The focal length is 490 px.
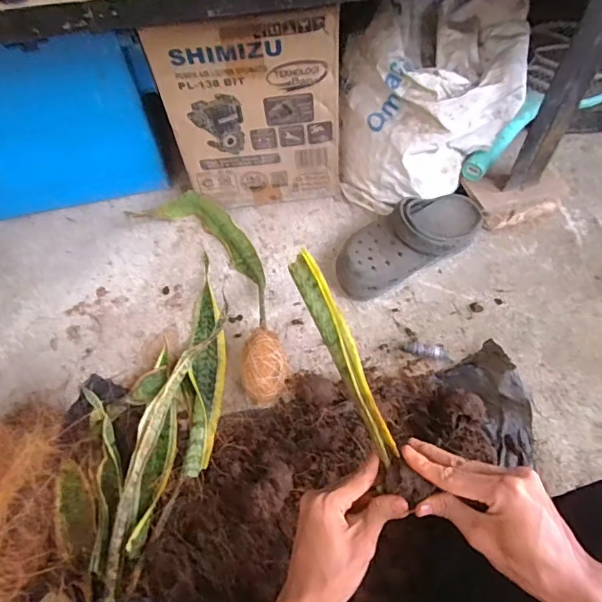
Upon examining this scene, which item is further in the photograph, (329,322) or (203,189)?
(203,189)

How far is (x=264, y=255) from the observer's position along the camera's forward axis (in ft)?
2.50

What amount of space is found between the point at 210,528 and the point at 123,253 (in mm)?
449

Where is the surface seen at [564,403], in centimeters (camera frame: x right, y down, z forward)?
(34.7, 13.4, 64.3)

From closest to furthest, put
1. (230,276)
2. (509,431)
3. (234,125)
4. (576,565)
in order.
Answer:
(576,565) → (509,431) → (234,125) → (230,276)

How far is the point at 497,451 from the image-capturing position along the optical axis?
2.004ft

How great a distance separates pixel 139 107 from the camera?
27.67 inches

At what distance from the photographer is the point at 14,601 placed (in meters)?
0.55

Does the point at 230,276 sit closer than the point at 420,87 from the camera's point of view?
No

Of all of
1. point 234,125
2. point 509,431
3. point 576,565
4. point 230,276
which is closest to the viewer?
point 576,565

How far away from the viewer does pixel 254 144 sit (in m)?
0.71

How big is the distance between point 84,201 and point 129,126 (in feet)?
0.66

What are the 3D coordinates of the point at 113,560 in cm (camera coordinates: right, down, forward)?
(-21.5, 29.7, 56.2)

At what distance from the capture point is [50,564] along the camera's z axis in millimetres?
578

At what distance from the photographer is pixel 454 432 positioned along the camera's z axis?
58.8 cm

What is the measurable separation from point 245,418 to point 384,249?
0.30 metres

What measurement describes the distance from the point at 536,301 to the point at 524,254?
8.2 cm

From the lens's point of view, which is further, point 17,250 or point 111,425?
point 17,250

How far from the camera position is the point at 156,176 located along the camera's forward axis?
32.67 inches

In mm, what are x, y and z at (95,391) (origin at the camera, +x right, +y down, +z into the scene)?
(-273, 121, 652)

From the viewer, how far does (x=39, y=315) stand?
0.75 meters

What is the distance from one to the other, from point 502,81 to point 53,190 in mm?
719

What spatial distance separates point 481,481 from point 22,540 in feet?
1.65
